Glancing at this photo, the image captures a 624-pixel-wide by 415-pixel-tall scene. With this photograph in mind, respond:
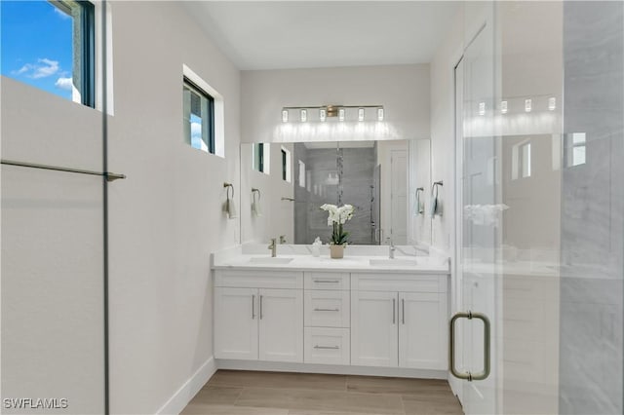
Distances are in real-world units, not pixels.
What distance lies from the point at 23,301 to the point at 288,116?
2.82 m

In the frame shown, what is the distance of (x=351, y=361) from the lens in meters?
2.89

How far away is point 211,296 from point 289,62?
2.25 meters

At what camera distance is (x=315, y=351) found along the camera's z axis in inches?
115

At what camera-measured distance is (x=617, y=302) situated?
1.56ft

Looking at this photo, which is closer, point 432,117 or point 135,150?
point 135,150

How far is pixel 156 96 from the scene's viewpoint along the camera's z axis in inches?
83.0

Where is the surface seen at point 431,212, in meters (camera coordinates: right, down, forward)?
(1.05, 0.05, 3.21)

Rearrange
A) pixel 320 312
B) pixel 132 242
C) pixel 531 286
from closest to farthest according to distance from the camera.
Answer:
1. pixel 531 286
2. pixel 132 242
3. pixel 320 312

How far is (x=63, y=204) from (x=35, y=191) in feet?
0.44

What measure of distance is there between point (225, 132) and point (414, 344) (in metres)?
2.39

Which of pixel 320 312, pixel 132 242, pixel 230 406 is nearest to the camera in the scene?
pixel 132 242

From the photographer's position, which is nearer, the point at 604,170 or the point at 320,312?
the point at 604,170

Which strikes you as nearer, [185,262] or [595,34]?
[595,34]

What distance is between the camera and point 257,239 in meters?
3.72

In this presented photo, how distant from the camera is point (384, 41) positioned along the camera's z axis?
9.81ft

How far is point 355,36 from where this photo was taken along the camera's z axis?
9.52 feet

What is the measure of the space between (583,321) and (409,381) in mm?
2647

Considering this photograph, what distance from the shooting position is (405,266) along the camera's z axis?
2992 mm

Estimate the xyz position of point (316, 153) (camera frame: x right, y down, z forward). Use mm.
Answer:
(45, -550, 3691)

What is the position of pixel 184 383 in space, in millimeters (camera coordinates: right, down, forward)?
(-863, 1194, 2463)

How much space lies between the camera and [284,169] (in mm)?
3727

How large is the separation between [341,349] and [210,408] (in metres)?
1.06
